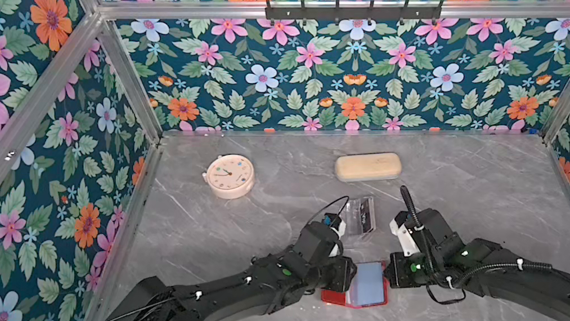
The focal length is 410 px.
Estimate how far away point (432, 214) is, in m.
0.698
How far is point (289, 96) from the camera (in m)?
1.165
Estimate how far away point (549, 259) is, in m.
0.972
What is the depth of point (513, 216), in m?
1.055
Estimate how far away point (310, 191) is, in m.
1.107
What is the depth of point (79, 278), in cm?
93.2
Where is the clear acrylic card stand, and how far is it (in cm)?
(360, 213), 99.8 cm
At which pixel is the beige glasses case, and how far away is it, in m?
(360, 165), 1.106 m
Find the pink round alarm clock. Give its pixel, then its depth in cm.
(229, 175), 110.5 cm
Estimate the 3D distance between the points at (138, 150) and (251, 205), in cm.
40.6
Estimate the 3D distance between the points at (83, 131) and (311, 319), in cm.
67.1
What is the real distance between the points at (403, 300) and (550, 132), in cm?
71.5
